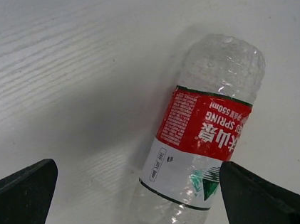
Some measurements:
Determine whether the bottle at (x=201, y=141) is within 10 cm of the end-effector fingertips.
Yes.
